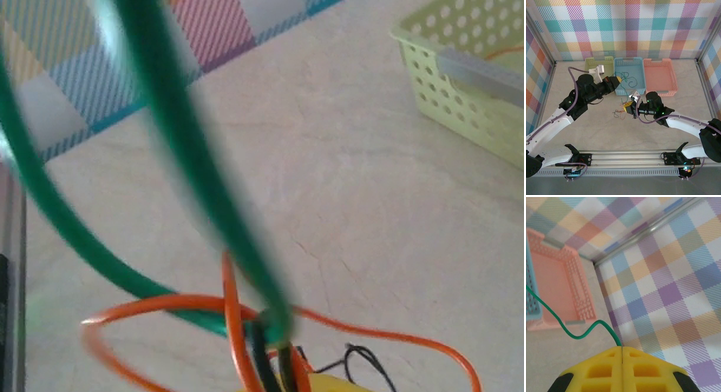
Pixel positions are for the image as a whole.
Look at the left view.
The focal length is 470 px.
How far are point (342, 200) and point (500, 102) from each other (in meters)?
0.131

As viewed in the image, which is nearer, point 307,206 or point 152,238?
point 307,206

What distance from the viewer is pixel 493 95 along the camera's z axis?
10.84 inches

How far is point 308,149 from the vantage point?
16.59 inches

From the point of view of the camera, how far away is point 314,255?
0.332m

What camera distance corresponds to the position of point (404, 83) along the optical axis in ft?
1.437

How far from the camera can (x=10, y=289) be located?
0.436 meters

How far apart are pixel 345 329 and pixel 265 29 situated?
1.671 ft

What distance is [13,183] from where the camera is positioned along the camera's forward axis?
587mm

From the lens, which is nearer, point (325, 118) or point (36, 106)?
point (325, 118)

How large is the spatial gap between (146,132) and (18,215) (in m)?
0.167

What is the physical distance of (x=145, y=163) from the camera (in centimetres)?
50.7

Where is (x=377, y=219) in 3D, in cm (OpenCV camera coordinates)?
(8.4, 1.7, 33.4)

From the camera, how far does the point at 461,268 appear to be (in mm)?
280

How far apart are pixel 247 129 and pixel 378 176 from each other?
170mm

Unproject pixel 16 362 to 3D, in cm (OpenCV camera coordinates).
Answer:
(-19.1, 13.0, 36.6)
